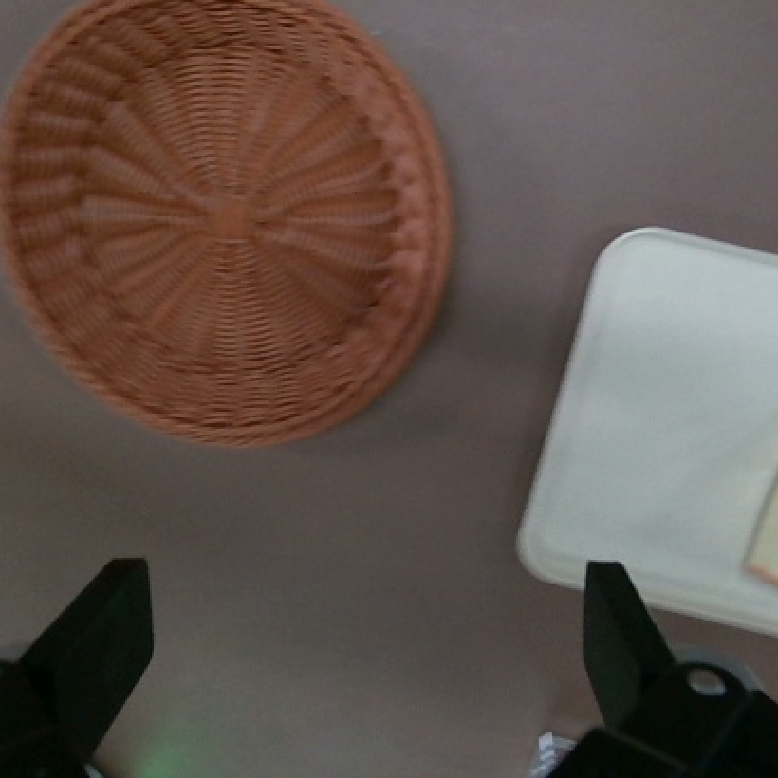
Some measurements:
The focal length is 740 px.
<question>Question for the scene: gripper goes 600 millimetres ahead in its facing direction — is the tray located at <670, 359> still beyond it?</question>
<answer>no</answer>
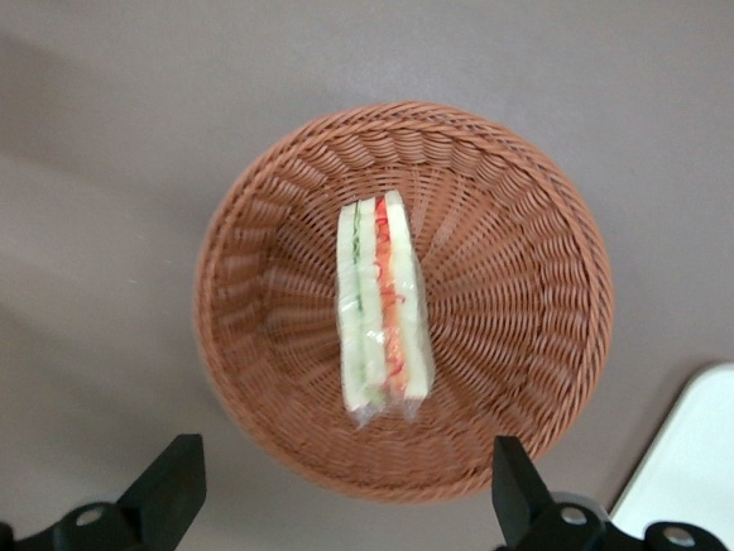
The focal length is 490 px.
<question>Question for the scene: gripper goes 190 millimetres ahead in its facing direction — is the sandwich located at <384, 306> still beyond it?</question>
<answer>no</answer>
